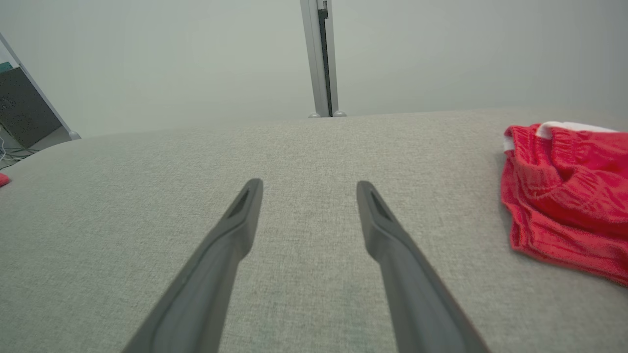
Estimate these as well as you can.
Q1. Length of the straight line joining pixel [437, 104] and pixel [415, 206]?
1. 79 centimeters
2. 51 centimeters
A1. 2. 51 centimeters

Q2. If you measured from the camera, would pixel [106, 304] or pixel [437, 104] be closer?
1. pixel [106, 304]
2. pixel [437, 104]
A2. 1. pixel [106, 304]

Q3. What depth does the camera see pixel [234, 243] at?
1. 2 centimeters
2. 4 centimeters
3. 8 centimeters
A3. 3. 8 centimeters

Q4. What's the depth of pixel [415, 206] in this frame?
1. 19 centimeters
2. 33 centimeters
A4. 1. 19 centimeters

